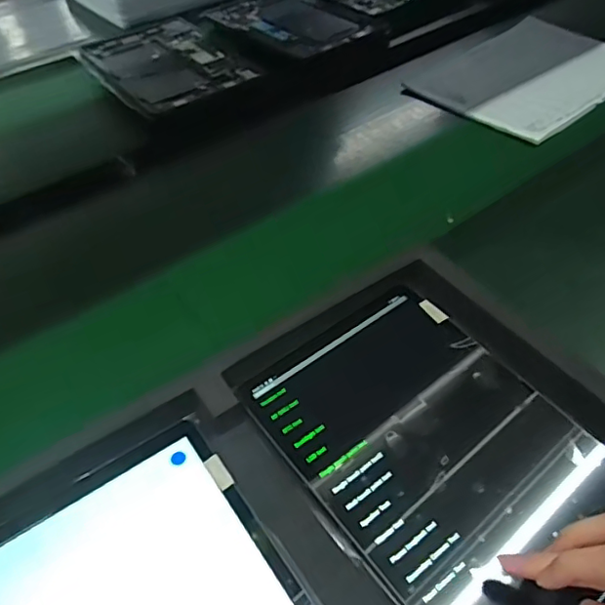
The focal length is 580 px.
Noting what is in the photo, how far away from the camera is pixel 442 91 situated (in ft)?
2.292

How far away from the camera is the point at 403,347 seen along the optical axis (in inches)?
29.72

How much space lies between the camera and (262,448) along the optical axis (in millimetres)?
384

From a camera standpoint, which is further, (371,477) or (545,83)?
(545,83)

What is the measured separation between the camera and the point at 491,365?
0.418 meters

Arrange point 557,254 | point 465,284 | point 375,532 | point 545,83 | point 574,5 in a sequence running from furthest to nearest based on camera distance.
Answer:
1. point 574,5
2. point 545,83
3. point 557,254
4. point 465,284
5. point 375,532

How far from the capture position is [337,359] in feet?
2.604

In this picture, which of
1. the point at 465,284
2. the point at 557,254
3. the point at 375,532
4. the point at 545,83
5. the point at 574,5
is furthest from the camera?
the point at 574,5

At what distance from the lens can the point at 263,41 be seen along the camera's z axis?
80.9 cm

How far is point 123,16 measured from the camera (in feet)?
2.952

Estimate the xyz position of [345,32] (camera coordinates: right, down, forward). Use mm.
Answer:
(61, -377, 802)

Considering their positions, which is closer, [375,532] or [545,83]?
[375,532]

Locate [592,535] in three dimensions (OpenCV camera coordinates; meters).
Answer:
(0.150, 0.120, 0.293)

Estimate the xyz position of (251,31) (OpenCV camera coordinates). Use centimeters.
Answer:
(-7.4, -39.2, 83.6)

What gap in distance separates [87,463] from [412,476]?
0.689 feet

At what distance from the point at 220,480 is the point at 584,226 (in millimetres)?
456

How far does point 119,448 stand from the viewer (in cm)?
38.8

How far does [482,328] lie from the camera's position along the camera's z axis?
16.94 inches

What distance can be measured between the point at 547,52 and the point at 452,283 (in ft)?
1.530

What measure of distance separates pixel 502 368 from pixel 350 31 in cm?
58.2

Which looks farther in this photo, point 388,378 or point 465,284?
point 388,378

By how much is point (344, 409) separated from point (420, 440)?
0.426 meters
